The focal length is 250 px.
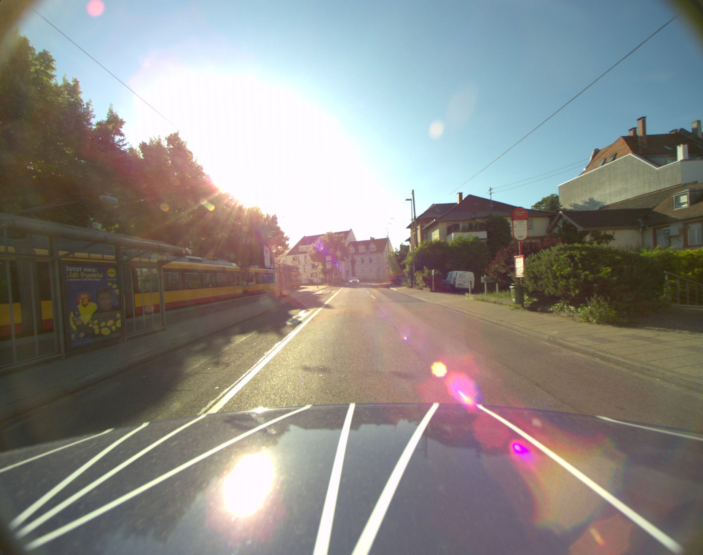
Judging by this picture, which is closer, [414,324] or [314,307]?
[414,324]

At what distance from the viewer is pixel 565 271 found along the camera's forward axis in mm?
6845

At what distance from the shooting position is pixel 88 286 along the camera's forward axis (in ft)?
18.0

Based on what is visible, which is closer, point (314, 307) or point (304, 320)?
point (304, 320)

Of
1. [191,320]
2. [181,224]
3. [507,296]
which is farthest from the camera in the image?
[181,224]

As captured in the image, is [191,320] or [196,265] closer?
[191,320]

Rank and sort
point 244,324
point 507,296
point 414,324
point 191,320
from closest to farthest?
point 414,324 < point 244,324 < point 191,320 < point 507,296

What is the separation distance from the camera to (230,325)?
8934 millimetres

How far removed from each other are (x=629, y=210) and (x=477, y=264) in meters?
19.1

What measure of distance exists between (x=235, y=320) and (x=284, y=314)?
2.30 m

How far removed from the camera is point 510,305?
31.5 ft

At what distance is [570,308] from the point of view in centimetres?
690

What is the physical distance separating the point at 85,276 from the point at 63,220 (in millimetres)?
12400

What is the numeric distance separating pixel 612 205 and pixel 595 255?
124 feet

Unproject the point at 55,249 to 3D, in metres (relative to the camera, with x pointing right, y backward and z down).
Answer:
(-5.85, -4.85, -0.60)

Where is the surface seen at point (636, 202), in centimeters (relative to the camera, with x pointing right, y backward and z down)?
(3305, -2873, -907)

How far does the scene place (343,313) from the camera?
11.0 m

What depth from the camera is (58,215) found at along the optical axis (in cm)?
1218

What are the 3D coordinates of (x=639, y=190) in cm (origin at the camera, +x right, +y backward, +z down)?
(3361, -2893, -1054)

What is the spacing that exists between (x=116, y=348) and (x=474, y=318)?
1054 centimetres

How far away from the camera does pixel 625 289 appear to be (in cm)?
594

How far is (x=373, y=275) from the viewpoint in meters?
73.9

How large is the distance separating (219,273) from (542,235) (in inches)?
1307
